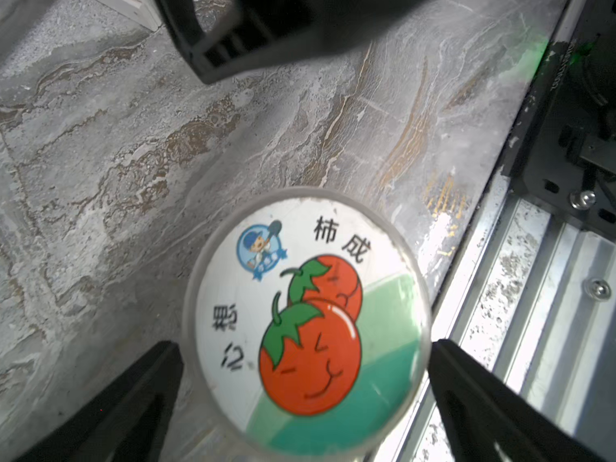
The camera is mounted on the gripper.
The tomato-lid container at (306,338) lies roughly 0.014m from the fingertips.
